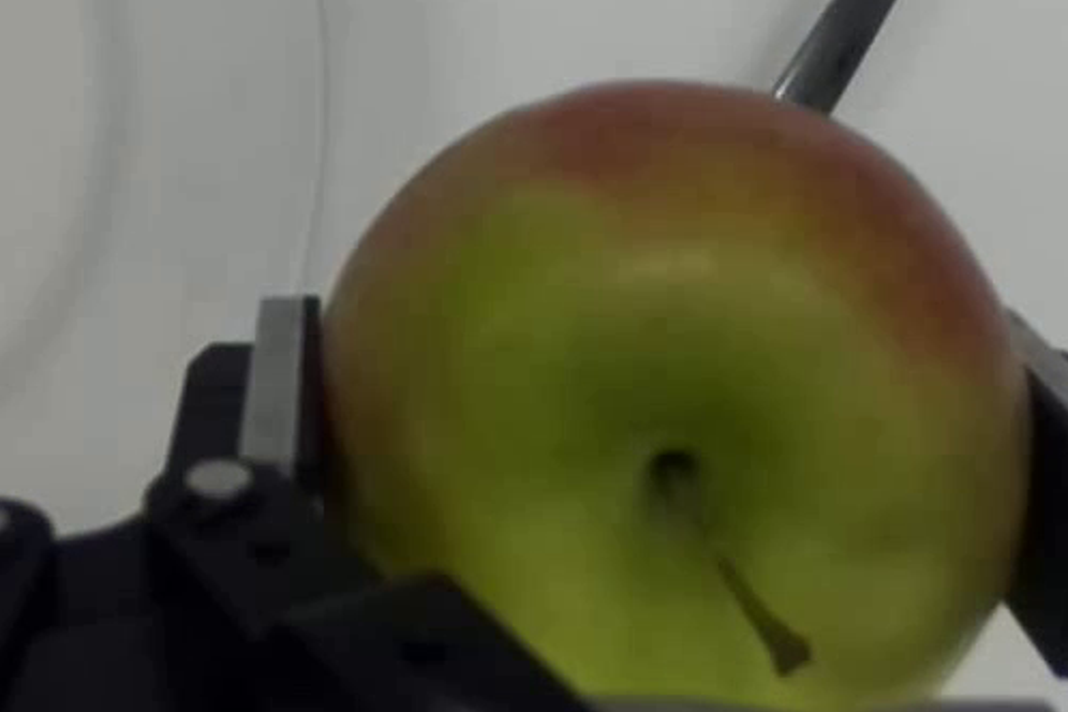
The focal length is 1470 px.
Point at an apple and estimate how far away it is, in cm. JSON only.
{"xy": [676, 382], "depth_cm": 13.1}
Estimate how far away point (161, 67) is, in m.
0.280
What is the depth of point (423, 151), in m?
0.296
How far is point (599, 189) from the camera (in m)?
0.136
